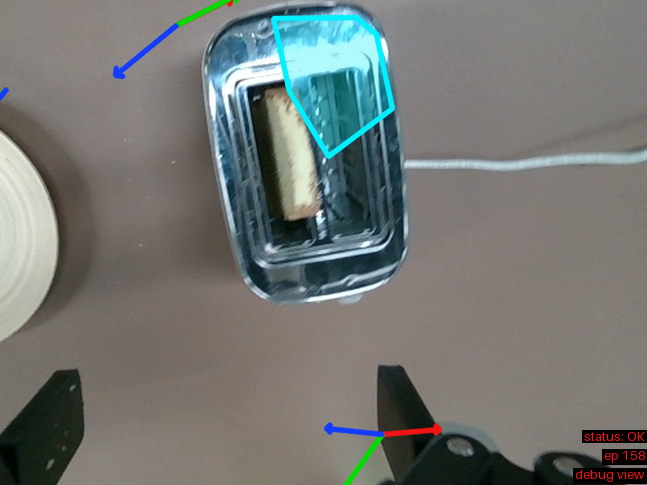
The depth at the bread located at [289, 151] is 371 mm.
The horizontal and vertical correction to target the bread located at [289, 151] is 32 mm right and 67 mm up.
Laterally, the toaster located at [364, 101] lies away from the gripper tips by 96 mm right.
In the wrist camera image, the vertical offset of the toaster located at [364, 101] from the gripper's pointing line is 107 mm up.
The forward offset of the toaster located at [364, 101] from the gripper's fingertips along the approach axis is 257 mm.
